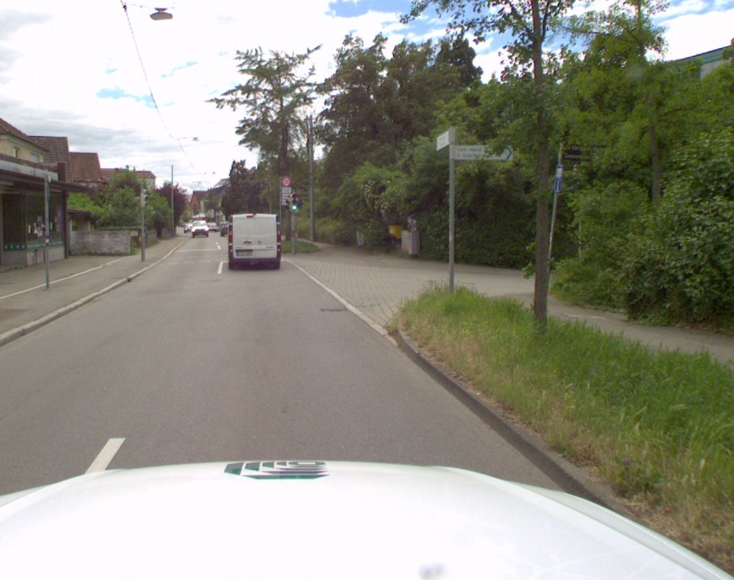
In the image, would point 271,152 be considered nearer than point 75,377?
No

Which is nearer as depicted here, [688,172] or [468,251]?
[688,172]

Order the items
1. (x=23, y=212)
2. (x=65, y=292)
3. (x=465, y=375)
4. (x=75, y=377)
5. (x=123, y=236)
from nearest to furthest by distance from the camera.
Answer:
(x=465, y=375) < (x=75, y=377) < (x=65, y=292) < (x=23, y=212) < (x=123, y=236)

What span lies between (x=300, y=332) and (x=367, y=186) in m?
21.7

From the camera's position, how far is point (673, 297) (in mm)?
10431

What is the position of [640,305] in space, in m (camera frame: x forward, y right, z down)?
(11.27, 4.40, 0.20)

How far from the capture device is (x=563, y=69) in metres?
6.07

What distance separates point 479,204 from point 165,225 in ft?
130

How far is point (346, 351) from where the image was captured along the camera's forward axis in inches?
310

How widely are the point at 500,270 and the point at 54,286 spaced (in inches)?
612

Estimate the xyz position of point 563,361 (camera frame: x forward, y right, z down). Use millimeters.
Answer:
(5782, 1629, 586)

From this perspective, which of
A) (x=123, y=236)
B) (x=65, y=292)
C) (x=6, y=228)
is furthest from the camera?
(x=123, y=236)

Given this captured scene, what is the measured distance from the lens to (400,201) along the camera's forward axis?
92.4ft

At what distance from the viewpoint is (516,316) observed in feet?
27.5

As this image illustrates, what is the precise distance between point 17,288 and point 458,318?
12.8 metres

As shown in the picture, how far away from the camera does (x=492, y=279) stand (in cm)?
2071

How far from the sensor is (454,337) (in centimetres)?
740

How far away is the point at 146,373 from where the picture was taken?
6674mm

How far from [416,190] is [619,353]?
20.2m

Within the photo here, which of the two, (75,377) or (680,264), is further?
(680,264)

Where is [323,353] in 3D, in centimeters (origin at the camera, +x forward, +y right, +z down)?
(772, -60, 76)

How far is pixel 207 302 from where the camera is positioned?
41.2ft

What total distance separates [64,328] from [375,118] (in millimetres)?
27621
